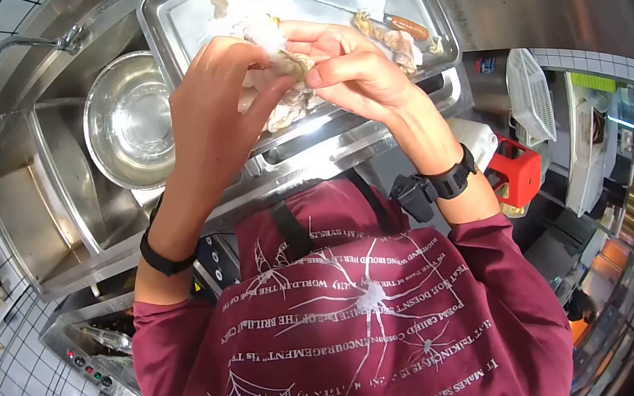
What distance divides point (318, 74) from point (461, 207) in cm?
23.0

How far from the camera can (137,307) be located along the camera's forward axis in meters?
0.251

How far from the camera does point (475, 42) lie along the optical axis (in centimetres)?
42.8

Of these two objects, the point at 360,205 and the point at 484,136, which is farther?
the point at 484,136

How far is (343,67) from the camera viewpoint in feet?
0.586

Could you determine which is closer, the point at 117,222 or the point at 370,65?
the point at 370,65

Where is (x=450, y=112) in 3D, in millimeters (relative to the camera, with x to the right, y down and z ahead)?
(318, -190, 519)

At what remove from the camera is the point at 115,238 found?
1.695 feet

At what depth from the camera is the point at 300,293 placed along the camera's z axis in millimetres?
251

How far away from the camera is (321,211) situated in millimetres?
401

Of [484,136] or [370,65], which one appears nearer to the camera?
[370,65]

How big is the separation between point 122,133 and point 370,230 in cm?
74.0

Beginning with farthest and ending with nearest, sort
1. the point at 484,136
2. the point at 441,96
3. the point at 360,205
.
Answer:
the point at 484,136
the point at 441,96
the point at 360,205

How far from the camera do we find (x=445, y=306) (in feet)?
0.764

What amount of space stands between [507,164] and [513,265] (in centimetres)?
130.2

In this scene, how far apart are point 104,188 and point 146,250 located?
0.741m

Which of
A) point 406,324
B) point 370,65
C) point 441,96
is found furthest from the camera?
point 441,96

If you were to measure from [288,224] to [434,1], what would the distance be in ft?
1.834

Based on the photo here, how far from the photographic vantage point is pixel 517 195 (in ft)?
3.907

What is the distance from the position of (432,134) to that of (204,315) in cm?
33.8

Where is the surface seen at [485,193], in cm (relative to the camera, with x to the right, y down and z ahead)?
(21.7, 0.0, 27.8)

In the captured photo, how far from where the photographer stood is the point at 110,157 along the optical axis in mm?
588

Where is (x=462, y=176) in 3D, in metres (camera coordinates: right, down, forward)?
(0.168, -0.021, 0.261)
